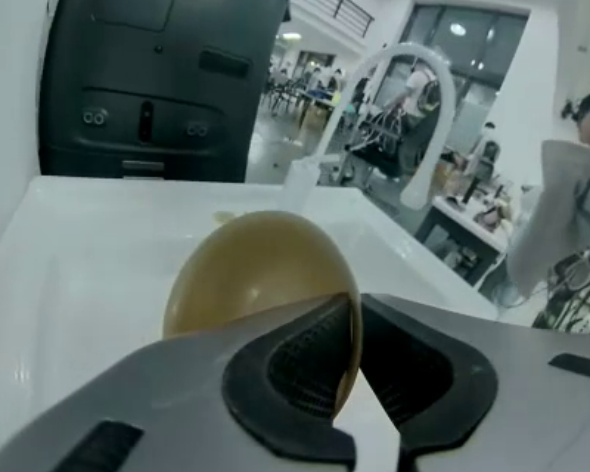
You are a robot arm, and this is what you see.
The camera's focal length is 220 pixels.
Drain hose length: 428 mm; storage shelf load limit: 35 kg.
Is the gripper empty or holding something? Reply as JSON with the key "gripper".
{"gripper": "holding something"}

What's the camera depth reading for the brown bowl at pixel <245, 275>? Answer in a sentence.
Measured from the camera, the brown bowl at pixel <245, 275> is 0.151m away.

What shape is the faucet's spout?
A curved, upside-down U

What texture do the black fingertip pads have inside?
They have a fine, grid-like mesh texture.

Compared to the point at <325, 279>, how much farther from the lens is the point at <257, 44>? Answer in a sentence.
Along the optical axis, the point at <257, 44> is offset behind the point at <325, 279> by 0.294m.

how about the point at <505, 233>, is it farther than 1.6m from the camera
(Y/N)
N.

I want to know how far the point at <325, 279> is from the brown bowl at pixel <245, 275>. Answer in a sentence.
Measured point to point, the point at <325, 279> and the brown bowl at pixel <245, 275> are 0.054m apart.

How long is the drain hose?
The drain hose is 428 mm long.

